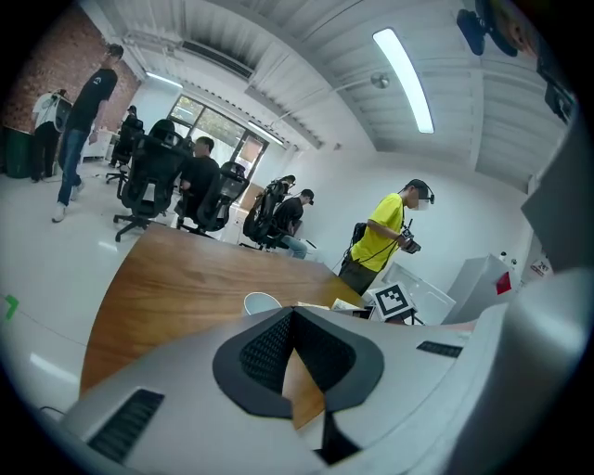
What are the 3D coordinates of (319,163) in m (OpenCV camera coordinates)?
(0.705, -1.877, 3.492)

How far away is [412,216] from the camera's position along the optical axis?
1662mm

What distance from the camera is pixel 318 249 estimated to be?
2.71 m

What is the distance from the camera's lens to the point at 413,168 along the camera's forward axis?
1.75 m

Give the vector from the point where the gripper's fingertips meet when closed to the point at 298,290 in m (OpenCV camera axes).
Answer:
(0.010, 0.164, 0.394)

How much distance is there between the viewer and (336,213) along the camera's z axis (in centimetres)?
268.5

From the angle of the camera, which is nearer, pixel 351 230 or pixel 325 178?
pixel 351 230

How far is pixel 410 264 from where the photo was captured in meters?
1.54

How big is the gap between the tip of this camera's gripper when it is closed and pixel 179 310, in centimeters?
26.6

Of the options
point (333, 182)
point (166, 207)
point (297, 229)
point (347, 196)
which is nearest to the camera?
point (166, 207)

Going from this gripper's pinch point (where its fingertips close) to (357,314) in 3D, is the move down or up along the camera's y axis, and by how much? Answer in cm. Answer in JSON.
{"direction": "down", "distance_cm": 12.3}

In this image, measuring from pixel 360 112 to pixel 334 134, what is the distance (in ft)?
4.01

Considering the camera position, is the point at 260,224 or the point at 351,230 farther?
the point at 351,230

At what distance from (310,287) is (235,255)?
0.34m

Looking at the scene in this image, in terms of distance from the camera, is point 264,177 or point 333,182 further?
point 264,177

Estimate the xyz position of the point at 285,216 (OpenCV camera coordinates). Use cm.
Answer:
(-11.5, -23.9, 196.3)

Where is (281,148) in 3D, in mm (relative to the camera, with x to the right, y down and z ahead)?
(-435, -3129, 4692)

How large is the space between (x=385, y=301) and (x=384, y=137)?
3026 millimetres

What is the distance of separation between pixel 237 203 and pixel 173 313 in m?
5.15

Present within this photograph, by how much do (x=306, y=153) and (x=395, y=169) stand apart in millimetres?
2885

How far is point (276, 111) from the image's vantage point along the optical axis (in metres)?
2.67

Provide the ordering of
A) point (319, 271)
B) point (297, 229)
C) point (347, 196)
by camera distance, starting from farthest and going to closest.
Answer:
1. point (297, 229)
2. point (347, 196)
3. point (319, 271)

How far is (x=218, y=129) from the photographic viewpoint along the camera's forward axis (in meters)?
3.57

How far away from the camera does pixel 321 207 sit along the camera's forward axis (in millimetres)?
3019

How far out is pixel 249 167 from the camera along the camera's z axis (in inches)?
179.96

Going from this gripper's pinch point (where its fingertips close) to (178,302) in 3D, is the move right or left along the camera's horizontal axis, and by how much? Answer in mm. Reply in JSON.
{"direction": "left", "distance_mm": 240}

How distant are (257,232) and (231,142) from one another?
4.09 metres
